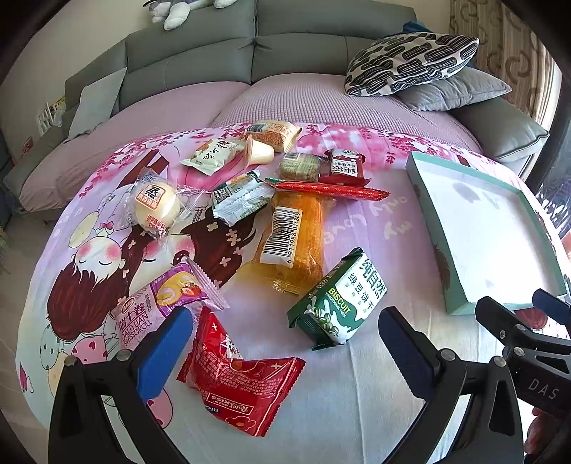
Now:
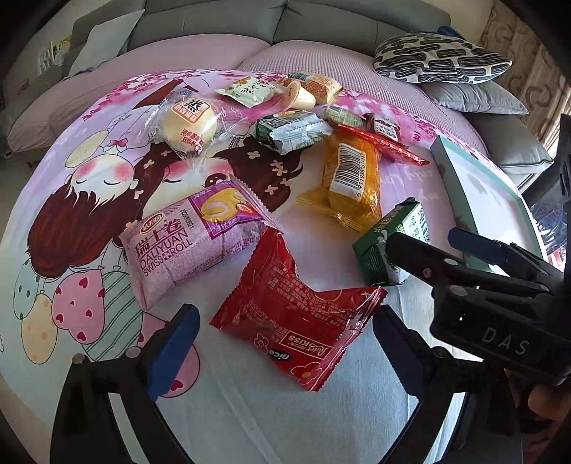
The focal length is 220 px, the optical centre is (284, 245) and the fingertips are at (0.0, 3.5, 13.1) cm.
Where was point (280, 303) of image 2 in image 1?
[200, 372]
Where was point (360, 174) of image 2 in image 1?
[291, 238]
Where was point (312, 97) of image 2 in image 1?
[269, 149]
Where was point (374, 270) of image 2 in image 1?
[314, 332]
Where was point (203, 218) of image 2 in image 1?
[157, 303]
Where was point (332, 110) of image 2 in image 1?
[288, 158]
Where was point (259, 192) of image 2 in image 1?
[215, 265]
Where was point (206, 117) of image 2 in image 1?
[165, 201]
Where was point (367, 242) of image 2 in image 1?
[298, 310]
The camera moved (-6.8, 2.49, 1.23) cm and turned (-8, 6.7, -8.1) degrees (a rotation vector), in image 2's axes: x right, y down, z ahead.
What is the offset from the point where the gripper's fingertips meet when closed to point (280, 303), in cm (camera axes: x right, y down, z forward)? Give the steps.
Match in image 1: (200, 372)
Lens distortion: too large to triangulate
Depth: about 9.5 cm
Right of the camera = (x - centre x) * depth / focal length = (280 - 284) * 9.5 / 220 = -0.2 cm
Down from the camera = (y - centre y) * depth / focal length = (303 - 245) * 9.5 / 220 = 2.5 cm
Offset = (right, down, depth) - fingertips = (-0.2, 2.5, 9.5) - (0.0, 3.5, 13.1) = (-0.2, -1.0, -3.6) cm
Would the fingertips close on that exact spot? no
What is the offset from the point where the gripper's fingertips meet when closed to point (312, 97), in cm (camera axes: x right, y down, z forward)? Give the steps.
Match in image 1: (269, 149)
Lens distortion: too large to triangulate
Depth: about 24.5 cm
Right of the camera: about 3.7 cm
Down from the camera: about -19.9 cm
Offset = (right, down, depth) - fingertips = (3.7, -19.9, 24.5) - (0.0, 3.5, 13.1) = (3.7, -23.4, 11.4) cm
Would the fingertips close on that exact spot? no
